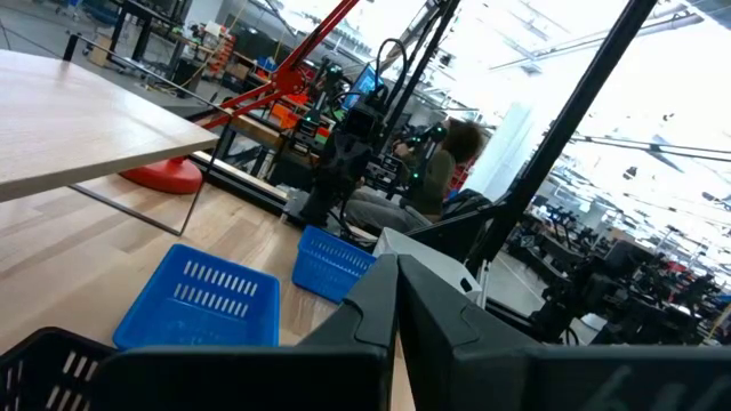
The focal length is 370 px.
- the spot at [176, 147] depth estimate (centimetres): 35.2
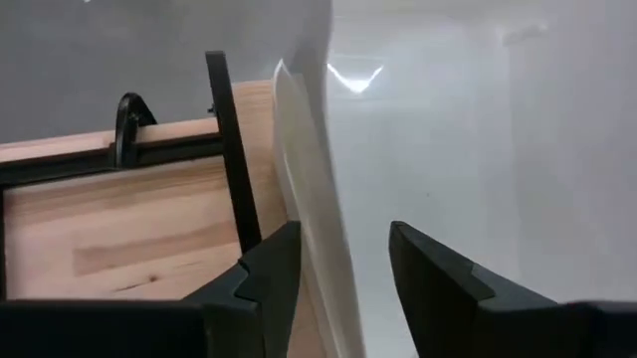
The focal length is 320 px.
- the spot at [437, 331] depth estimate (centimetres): 7.6
